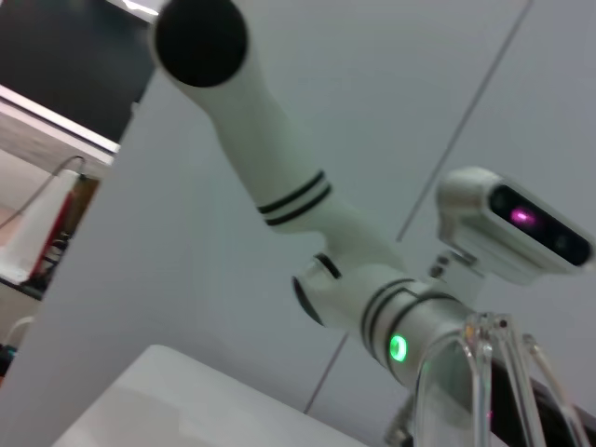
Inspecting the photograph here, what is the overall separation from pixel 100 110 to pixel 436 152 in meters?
1.954

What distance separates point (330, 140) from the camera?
2.133 feet

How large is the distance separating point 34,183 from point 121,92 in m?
0.507

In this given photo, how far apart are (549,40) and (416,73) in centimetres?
15.3

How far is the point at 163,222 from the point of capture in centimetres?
65.6

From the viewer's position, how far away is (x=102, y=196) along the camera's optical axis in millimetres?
655

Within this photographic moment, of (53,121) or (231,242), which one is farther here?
(53,121)

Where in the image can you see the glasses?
[484,372]

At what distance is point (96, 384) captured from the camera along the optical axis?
67.4 cm

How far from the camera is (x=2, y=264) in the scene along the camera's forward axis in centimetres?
143.3

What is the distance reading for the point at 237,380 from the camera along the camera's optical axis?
0.668m

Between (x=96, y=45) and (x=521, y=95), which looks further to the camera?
(x=96, y=45)

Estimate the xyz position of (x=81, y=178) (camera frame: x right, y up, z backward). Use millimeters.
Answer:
(-571, 121, -1456)

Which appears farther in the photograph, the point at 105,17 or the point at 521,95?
the point at 105,17

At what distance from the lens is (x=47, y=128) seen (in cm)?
232.7

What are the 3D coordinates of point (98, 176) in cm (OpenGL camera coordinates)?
(-54.9, 13.0, -151.1)

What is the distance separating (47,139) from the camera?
2330 mm

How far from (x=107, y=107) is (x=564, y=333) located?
2.056 meters
